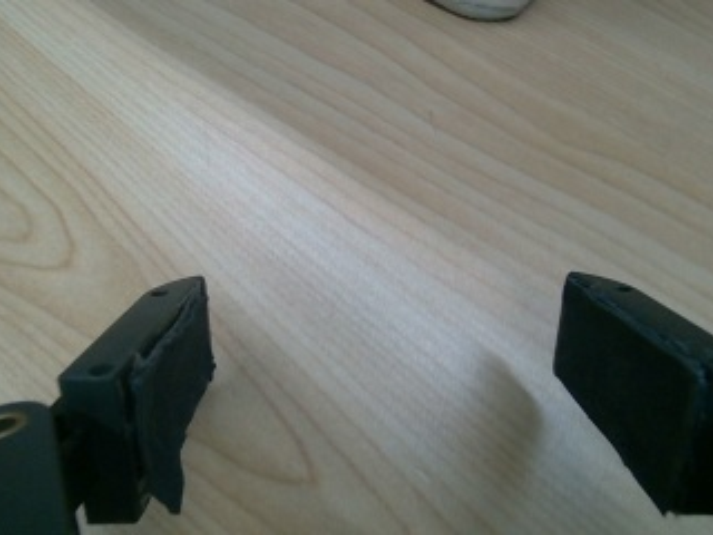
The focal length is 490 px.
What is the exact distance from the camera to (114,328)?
7.0 cm

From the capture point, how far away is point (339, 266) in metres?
0.123

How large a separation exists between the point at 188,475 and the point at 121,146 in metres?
0.090

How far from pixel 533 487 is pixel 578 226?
0.234ft

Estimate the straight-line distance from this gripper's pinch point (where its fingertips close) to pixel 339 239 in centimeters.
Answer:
2.2

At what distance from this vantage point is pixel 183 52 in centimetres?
15.4

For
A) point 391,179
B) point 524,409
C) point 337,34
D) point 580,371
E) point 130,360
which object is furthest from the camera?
point 337,34

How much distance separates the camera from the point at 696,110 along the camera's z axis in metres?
0.164

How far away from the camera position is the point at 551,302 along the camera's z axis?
0.407 feet

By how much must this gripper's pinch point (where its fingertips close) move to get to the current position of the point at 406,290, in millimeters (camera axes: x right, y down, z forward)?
(6, -1, 9)

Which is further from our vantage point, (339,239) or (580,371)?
(339,239)

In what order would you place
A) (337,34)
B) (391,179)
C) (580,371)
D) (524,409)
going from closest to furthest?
1. (580,371)
2. (524,409)
3. (391,179)
4. (337,34)

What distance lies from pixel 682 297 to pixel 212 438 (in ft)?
0.402

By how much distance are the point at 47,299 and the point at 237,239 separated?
46 millimetres

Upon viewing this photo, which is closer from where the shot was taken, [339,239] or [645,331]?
[645,331]

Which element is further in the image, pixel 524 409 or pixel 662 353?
pixel 524 409

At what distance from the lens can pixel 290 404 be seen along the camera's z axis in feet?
0.347

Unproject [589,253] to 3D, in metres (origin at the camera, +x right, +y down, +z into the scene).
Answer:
(0.063, -0.004, 0.132)

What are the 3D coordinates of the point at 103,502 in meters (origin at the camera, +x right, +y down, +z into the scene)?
(-0.033, 0.030, 0.061)

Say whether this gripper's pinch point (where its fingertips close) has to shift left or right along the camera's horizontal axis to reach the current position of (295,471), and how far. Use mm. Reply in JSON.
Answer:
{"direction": "left", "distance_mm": 19}

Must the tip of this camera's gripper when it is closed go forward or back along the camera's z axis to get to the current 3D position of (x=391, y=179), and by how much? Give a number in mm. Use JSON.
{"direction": "forward", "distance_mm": 25}

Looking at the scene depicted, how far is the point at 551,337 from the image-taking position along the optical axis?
0.120m

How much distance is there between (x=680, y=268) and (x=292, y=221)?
0.347 feet

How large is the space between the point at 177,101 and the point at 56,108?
34mm

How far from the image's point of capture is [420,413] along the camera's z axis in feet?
0.353

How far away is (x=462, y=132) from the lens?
14.9 cm

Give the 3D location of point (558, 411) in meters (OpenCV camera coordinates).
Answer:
(0.046, 0.033, 0.111)
